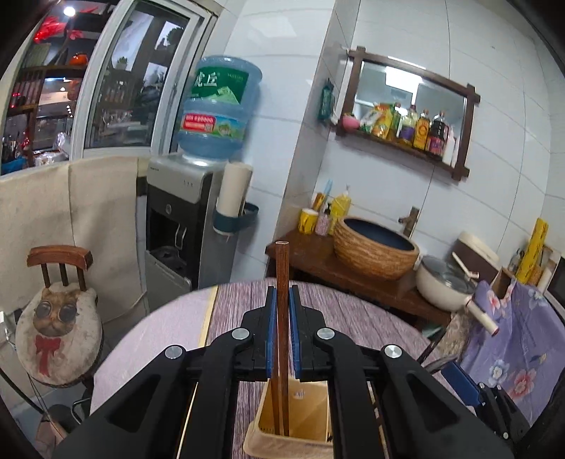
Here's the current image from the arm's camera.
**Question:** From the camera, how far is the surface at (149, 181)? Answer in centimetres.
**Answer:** 69 centimetres

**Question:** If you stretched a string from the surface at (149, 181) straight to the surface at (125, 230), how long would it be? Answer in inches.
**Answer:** 9 inches

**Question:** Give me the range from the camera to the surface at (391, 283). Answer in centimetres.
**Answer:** 75 centimetres

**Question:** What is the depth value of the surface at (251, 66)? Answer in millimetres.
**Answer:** 565 millimetres

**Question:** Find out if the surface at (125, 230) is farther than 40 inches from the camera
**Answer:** no

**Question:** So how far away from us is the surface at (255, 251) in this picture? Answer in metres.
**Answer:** 0.93 metres

